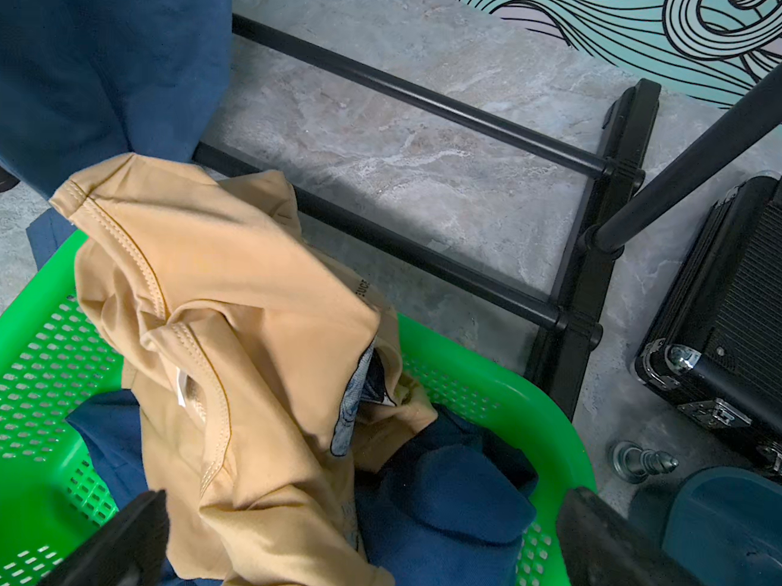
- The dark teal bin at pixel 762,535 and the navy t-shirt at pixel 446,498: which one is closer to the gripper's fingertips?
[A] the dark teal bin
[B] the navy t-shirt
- [B]
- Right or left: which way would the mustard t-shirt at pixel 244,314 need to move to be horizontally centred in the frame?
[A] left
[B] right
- [B]
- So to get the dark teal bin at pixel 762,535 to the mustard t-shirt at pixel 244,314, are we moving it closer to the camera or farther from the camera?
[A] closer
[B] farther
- [A]
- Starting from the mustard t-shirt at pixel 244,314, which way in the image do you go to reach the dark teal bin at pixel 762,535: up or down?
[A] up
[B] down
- [B]
